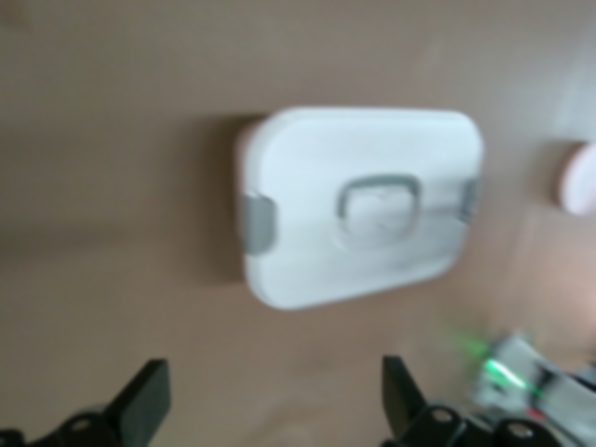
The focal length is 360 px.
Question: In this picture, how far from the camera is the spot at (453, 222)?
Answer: Depth: 52.8 cm.

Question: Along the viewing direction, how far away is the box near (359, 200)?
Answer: 43.4 cm.

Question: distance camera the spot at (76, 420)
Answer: Roughly 10.4 cm.

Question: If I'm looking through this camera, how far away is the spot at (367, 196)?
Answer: Approximately 43.7 cm.

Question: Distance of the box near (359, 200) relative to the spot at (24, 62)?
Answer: Just about 39.3 cm.

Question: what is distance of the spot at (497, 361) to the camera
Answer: The spot at (497, 361) sits about 99.6 cm away.

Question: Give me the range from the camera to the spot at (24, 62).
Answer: It's 37.9 cm away.

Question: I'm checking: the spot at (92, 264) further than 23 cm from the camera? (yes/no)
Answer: Yes.

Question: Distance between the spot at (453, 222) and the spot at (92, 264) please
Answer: Approximately 50.6 cm.

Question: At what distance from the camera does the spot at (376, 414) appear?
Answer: It's about 86.1 cm away.

